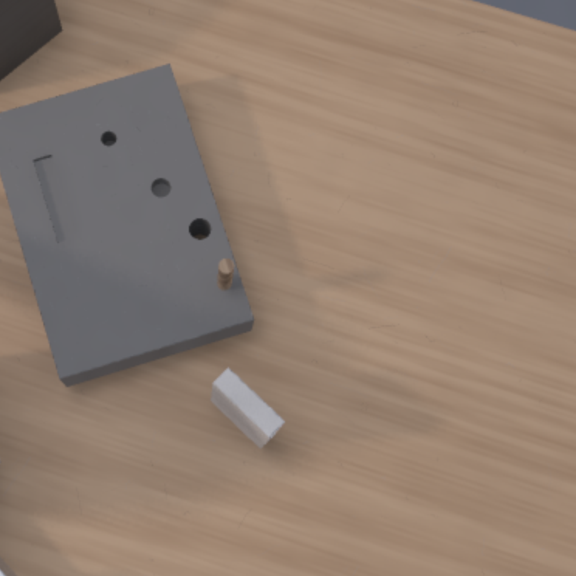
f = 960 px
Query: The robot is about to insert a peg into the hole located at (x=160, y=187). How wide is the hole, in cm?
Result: 1
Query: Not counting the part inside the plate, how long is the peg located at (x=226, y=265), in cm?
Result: 3
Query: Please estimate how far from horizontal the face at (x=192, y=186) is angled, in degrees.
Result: 0
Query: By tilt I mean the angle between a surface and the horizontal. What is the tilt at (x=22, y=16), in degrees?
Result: 90
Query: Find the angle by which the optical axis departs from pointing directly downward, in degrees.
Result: 15
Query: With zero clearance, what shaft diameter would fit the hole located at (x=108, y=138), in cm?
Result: 1
